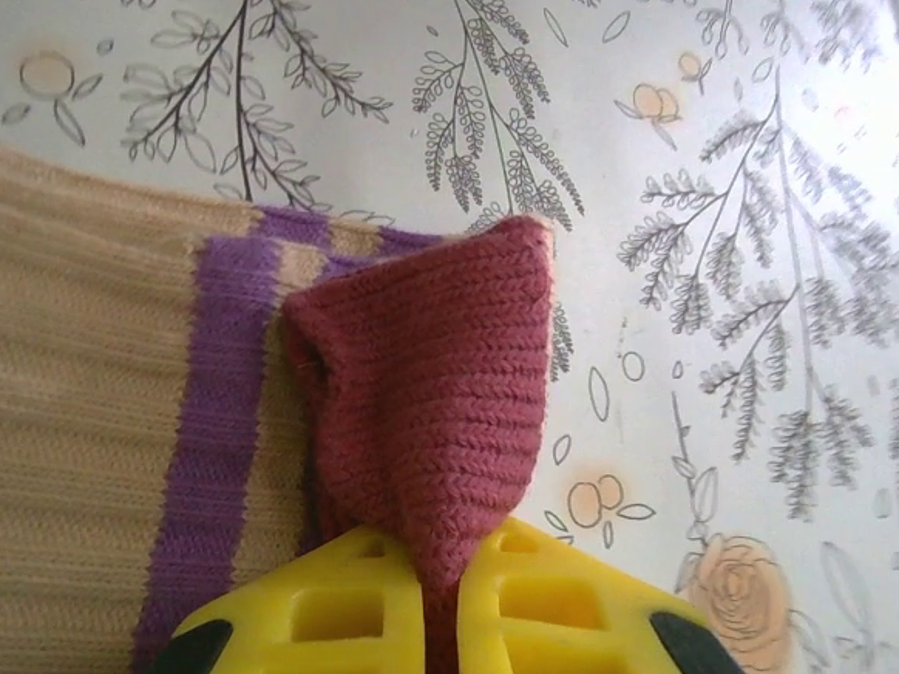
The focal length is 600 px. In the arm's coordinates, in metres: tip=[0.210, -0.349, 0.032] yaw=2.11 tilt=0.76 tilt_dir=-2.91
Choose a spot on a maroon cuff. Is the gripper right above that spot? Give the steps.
Maroon cuff: at (431, 374)
Where the gripper would land: (414, 543)
Error right in the image ≈ -0.005 m, after correcting for the viewing angle (in raw pixels, the point is right of the landing spot)
Error up in the image ≈ 0.024 m
Image right, in the arm's axes = (cos(yaw), sin(yaw)) = (cos(2.11), sin(2.11)) = (-0.513, 0.858)
Image up, in the arm's axes = (-sin(yaw), cos(yaw)) = (-0.858, -0.513)
Move = error right × image right + error up × image up = -0.005 × (-0.513, 0.858) + 0.024 × (-0.858, -0.513) = (-0.018, -0.017) m
Target = tip + move = (0.210, -0.349) + (-0.018, -0.017) = (0.192, -0.366) m
Length of the move = √((-0.018)² + (-0.017)²) = 0.025 m
Lined up (within 0.02 m)? 0.025 ≥ 0.02, so no
